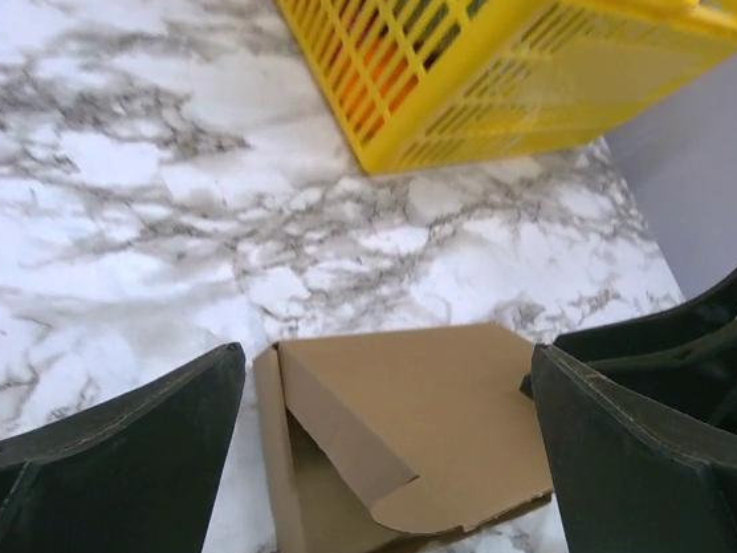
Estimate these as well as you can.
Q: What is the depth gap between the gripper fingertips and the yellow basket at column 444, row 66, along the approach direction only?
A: 24.7 cm.
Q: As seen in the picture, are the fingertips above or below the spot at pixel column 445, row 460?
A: Above.
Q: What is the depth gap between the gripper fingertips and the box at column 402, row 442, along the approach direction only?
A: 1.1 cm.
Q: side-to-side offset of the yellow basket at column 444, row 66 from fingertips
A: 3.1 cm right.
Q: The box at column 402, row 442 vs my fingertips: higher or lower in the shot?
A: Lower.
